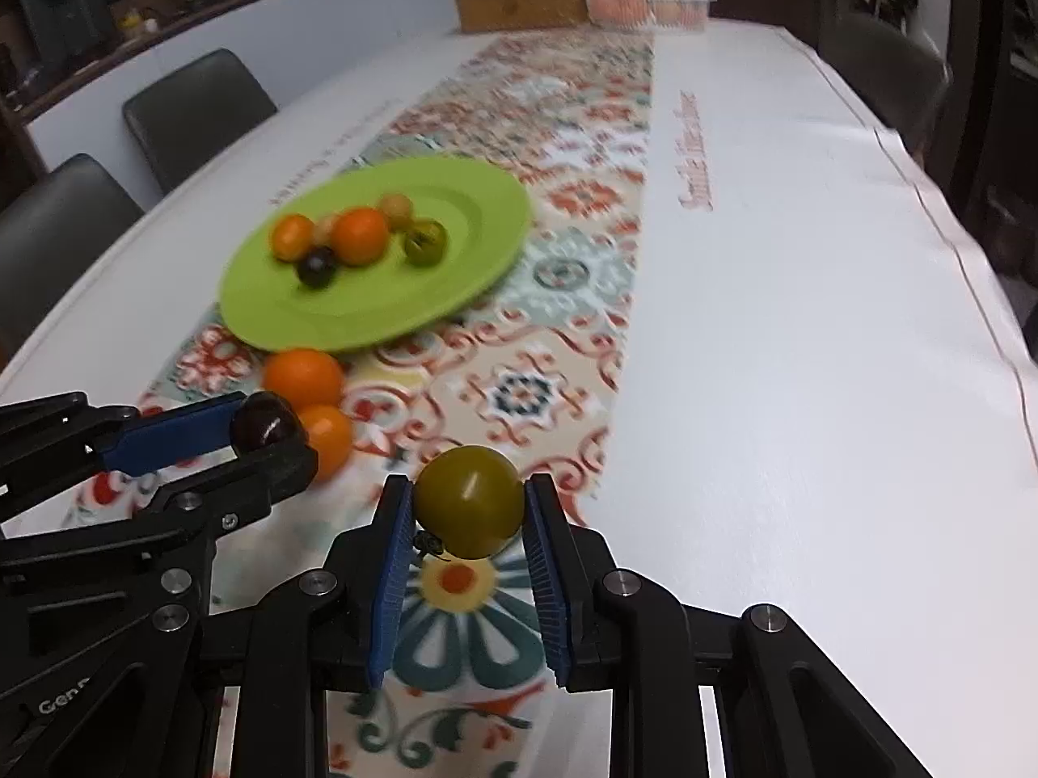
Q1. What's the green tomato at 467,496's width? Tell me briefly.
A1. Best guess: 1.0 inches.

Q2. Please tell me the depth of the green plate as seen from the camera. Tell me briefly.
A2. It's about 11.4 inches away.

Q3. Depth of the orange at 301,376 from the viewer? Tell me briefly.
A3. The orange at 301,376 sits about 8.5 inches away.

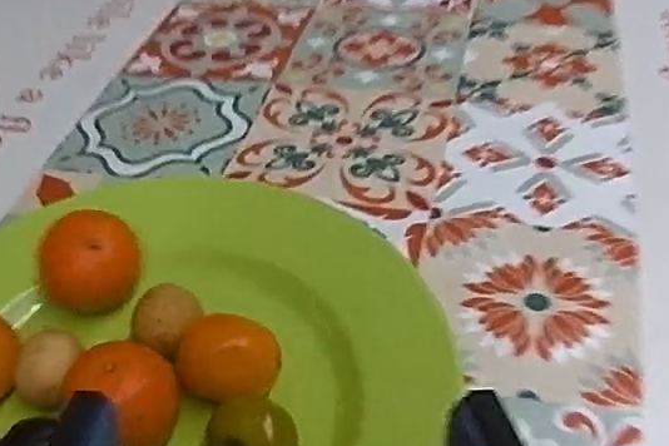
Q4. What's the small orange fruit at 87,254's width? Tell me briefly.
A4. Best guess: 1.6 inches.

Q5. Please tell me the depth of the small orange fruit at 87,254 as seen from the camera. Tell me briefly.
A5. It's about 11.2 inches away.

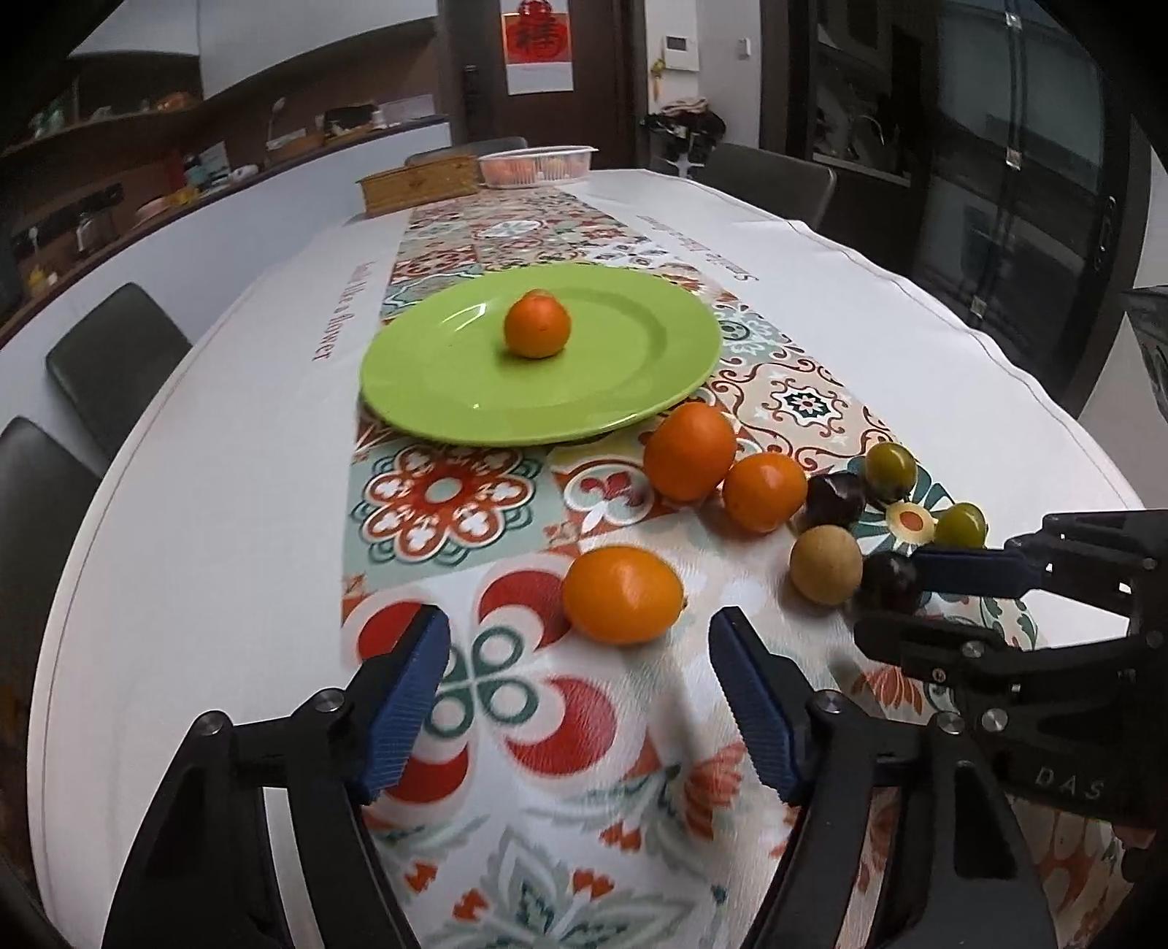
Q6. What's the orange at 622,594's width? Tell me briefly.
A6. Best guess: 1.5 inches.

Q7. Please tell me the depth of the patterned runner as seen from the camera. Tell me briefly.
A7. It's about 4.3 inches away.

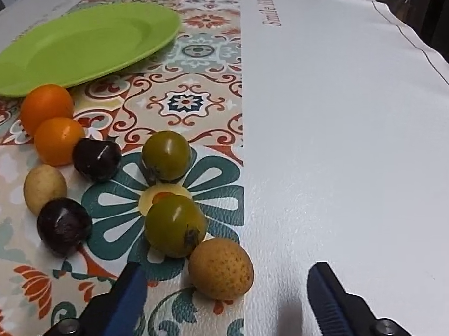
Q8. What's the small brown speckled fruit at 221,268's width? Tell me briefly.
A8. Best guess: 1.0 inches.

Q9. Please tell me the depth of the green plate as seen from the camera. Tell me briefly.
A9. It's about 11.1 inches away.

